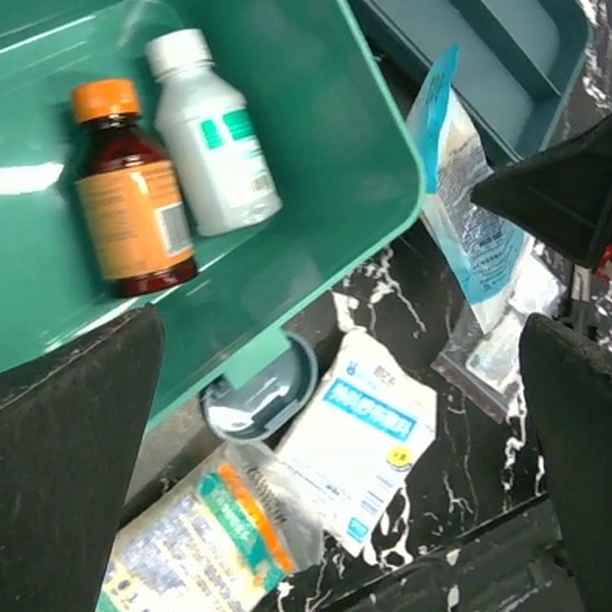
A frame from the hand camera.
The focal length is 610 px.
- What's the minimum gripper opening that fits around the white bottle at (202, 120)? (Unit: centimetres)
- 4.2 centimetres
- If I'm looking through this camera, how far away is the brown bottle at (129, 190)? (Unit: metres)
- 0.270 metres
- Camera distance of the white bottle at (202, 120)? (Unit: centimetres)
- 29.0 centimetres
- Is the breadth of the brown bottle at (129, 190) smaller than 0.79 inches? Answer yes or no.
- no
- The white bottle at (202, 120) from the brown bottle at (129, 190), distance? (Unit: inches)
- 1.9 inches
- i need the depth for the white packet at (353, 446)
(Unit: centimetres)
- 37.1 centimetres
